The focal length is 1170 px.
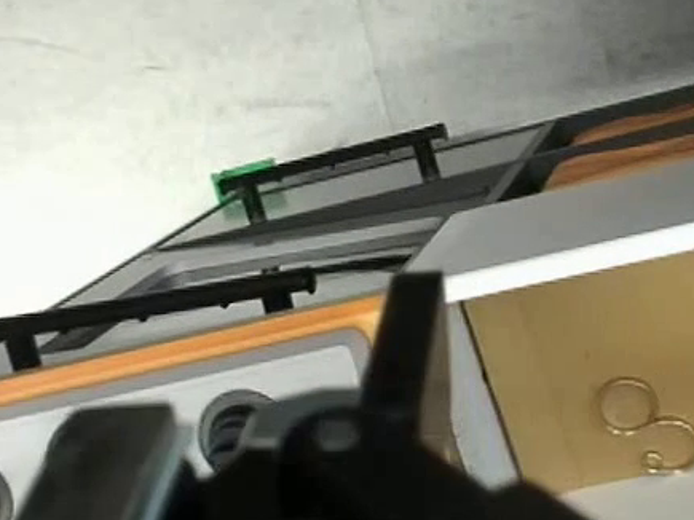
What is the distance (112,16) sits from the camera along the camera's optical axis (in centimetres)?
118.1

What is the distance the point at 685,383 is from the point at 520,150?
41.2cm

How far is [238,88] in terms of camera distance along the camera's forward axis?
1.163 m

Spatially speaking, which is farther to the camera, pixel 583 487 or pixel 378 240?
pixel 378 240

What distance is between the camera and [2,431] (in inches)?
24.98

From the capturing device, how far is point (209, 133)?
3.887ft

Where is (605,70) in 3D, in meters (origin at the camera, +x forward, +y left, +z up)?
(1.046, -0.235, 0.173)

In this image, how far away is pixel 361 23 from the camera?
1105 millimetres

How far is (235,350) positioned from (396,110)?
0.539 metres

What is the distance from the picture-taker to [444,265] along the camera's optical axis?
0.664 m

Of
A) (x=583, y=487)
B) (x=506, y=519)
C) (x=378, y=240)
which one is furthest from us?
(x=378, y=240)

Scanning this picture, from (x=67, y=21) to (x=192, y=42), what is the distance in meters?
0.126

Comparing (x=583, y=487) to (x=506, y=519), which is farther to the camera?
(x=583, y=487)

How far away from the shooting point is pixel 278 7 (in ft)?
3.699

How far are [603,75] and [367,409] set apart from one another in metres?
0.975

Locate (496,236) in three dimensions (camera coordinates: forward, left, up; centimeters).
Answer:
(67.9, -8.7, 1.3)

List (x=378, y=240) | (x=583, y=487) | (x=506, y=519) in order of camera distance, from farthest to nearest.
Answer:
(x=378, y=240)
(x=583, y=487)
(x=506, y=519)

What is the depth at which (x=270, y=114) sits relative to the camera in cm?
116.0

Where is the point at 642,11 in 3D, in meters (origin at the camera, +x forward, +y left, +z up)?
(1.019, -0.264, 0.224)

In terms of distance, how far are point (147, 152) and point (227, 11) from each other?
16.6 cm

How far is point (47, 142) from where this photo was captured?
1.242 m

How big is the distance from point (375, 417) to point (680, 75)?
973mm
